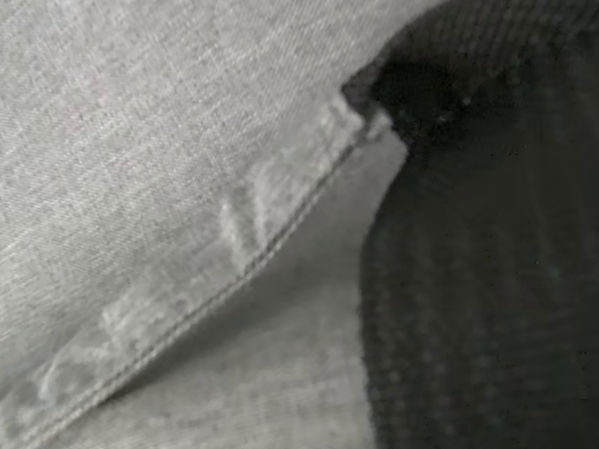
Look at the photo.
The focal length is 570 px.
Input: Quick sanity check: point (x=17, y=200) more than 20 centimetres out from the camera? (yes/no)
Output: No.
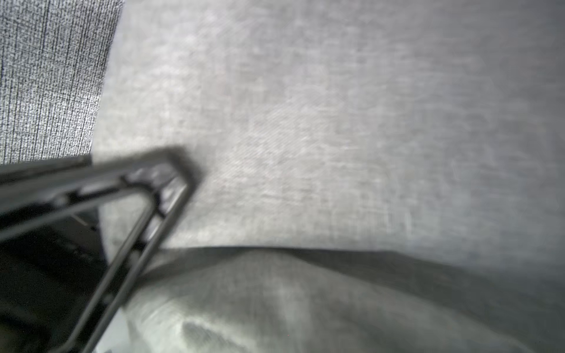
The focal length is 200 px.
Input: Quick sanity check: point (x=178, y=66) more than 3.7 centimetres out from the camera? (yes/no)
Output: Yes.
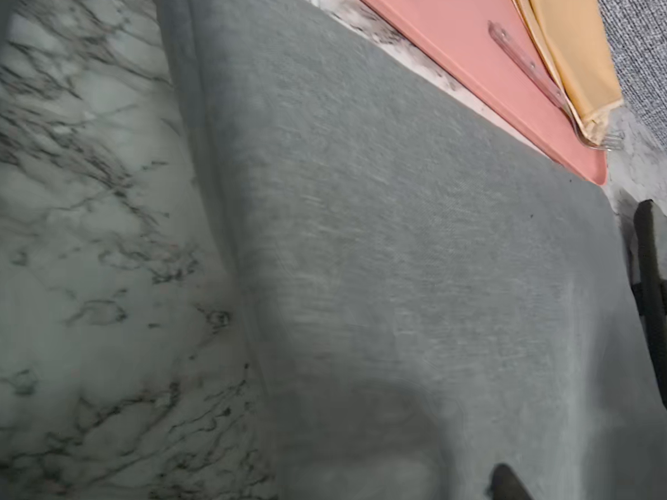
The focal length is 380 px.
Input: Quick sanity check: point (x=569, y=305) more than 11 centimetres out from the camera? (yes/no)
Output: Yes.
